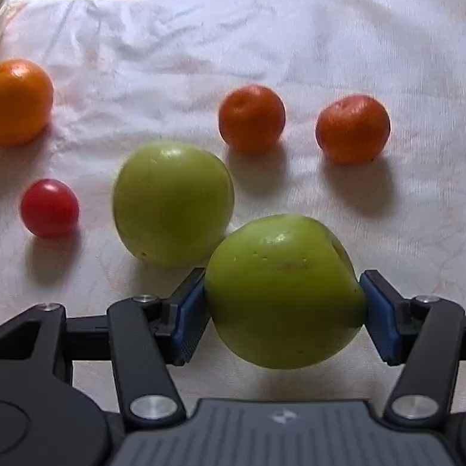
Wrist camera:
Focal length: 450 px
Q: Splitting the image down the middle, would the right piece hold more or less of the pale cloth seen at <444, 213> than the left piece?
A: More
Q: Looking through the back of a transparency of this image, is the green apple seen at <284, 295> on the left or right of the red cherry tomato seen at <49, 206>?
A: Left
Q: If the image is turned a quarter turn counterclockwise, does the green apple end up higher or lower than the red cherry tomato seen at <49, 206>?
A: Higher
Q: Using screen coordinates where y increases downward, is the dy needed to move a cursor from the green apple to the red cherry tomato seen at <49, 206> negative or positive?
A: Negative
